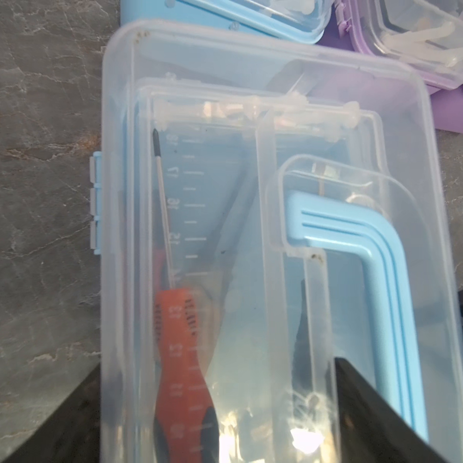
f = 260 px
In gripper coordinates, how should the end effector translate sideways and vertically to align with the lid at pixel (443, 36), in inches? 7.8 to the right, 5.0 up
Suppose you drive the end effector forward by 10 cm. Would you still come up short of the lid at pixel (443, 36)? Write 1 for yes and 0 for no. 1
